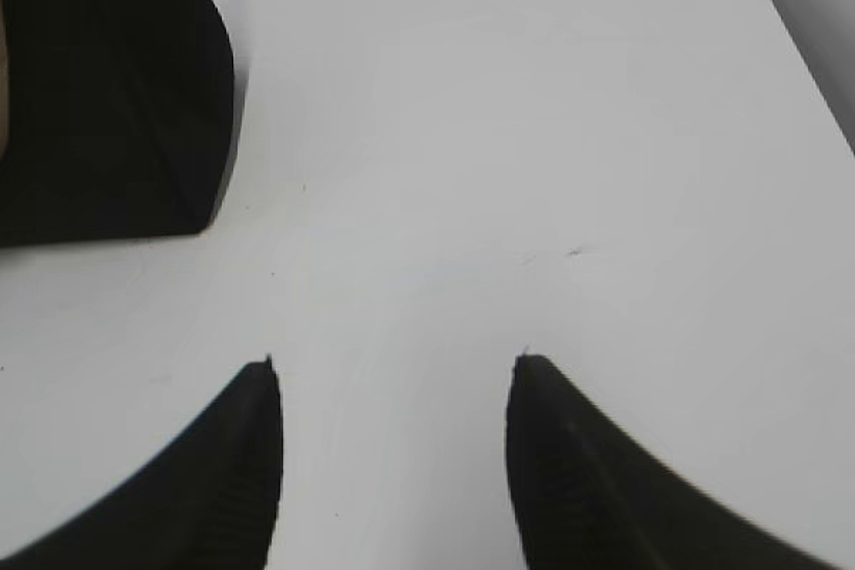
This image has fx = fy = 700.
Measured left/right from the fingertips, the bag @ 120,60 sits 5.0 inches left.
The bag @ 120,60 has a depth from the camera of 13.1 inches.
To line the gripper up with the bag @ 120,60 in its own frame, it must move 1.0 inches up.
